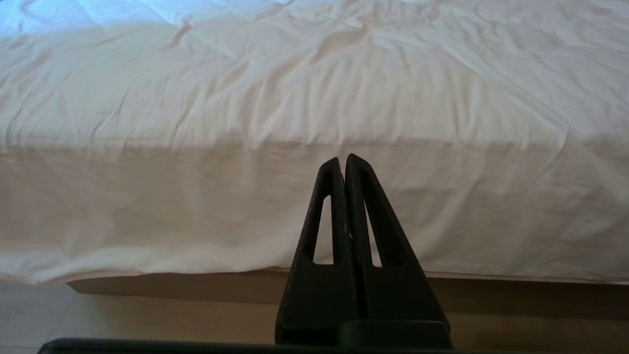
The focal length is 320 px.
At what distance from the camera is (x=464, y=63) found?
402 millimetres

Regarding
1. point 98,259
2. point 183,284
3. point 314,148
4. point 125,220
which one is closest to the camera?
point 314,148

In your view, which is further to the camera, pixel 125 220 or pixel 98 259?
pixel 98 259

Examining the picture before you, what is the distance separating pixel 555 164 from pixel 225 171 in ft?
1.215

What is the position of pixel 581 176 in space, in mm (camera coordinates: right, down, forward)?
(293, -5, 346)

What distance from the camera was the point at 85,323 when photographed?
0.758 m

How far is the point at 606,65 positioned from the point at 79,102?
650 millimetres

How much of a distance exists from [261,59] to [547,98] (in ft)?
1.149

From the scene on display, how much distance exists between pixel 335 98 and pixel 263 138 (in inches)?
3.75

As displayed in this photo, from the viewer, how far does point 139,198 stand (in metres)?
0.419

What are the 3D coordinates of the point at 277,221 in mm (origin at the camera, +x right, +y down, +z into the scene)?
(-49, 53, 416)

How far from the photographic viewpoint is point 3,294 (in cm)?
81.3

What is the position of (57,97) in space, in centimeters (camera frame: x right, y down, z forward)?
(-32.5, -10.6, 39.7)

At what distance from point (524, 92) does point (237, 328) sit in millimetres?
717

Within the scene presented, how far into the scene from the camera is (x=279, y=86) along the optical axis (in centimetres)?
38.2

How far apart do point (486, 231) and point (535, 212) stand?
0.192 feet

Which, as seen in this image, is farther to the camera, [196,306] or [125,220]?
[196,306]

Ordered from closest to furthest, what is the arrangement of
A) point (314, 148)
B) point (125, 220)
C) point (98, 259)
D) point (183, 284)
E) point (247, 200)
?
point (314, 148) → point (247, 200) → point (125, 220) → point (98, 259) → point (183, 284)

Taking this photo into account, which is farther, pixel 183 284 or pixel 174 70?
pixel 183 284

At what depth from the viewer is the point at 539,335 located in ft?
2.339

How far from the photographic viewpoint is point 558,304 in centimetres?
72.5

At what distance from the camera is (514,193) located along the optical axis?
363 mm

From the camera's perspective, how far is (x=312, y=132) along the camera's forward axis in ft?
1.164
